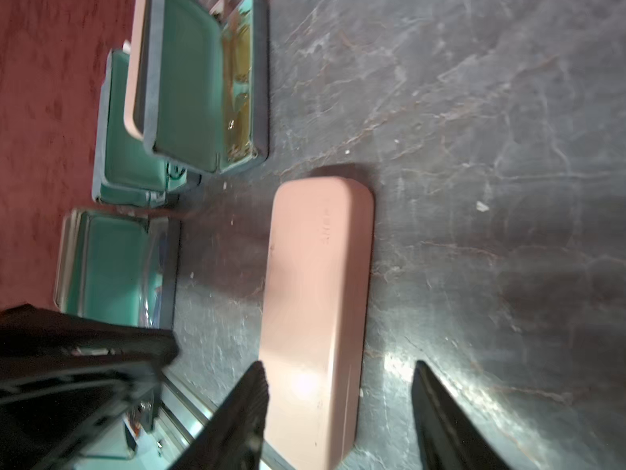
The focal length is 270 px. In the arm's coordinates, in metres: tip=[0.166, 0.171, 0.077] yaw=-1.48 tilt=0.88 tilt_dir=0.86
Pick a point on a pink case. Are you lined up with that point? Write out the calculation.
Pink case: at (319, 247)
Where the gripper would land if lowered straight down: (420, 339)
Gap right in the image ≈ -0.048 m
Gap up in the image ≈ 0.047 m
Image right, in the arm's axes = (cos(yaw), sin(yaw)) = (cos(-1.48), sin(-1.48)) = (0.091, -0.996)
Image up, in the arm's axes = (-sin(yaw), cos(yaw)) = (0.996, 0.091)
Move = gap right · image right + gap up · image up = -0.048 · (0.091, -0.996) + 0.047 · (0.996, 0.091) = (0.042, 0.052) m
Target = tip + move = (0.166, 0.171) + (0.042, 0.052) = (0.208, 0.223) m
Length of the move = √(0.042² + 0.052²) = 0.067 m
Lined up (within 0.02 m)? 0.067 ≥ 0.02, so no
